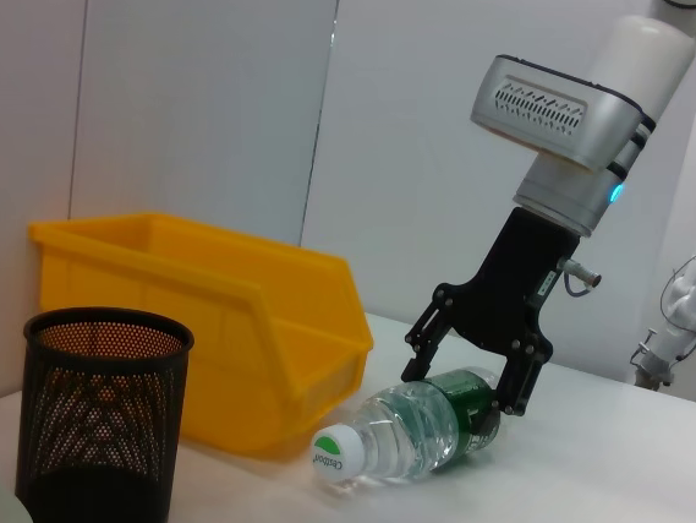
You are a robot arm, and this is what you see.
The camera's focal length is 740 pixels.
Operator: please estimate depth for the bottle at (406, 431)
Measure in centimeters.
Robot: 46.2
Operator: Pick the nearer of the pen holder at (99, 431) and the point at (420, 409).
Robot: pen holder at (99, 431)
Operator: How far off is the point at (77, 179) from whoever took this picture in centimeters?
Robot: 54.1
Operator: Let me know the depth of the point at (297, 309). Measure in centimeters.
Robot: 58.5
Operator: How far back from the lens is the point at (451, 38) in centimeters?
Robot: 82.7
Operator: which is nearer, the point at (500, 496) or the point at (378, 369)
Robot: point at (500, 496)
